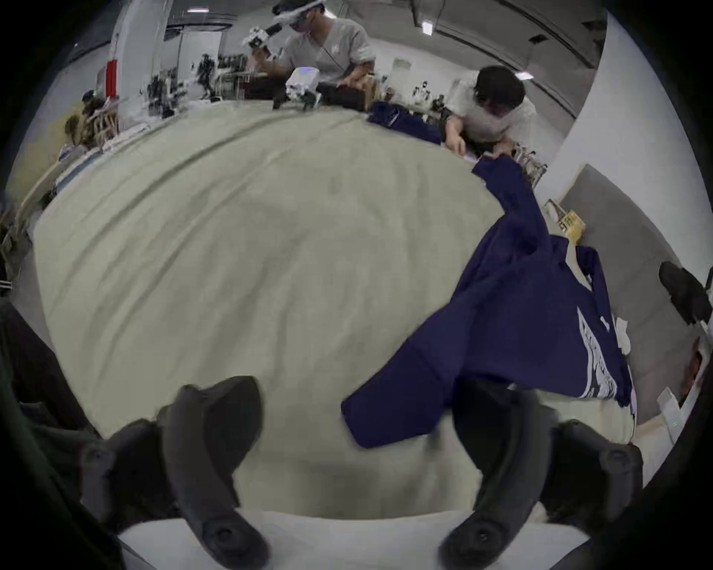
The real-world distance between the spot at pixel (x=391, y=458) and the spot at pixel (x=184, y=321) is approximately 165 mm.
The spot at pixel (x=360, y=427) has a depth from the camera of 108 mm.
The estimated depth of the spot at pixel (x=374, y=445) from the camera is 103 mm.
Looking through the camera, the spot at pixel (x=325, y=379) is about 122 mm away.
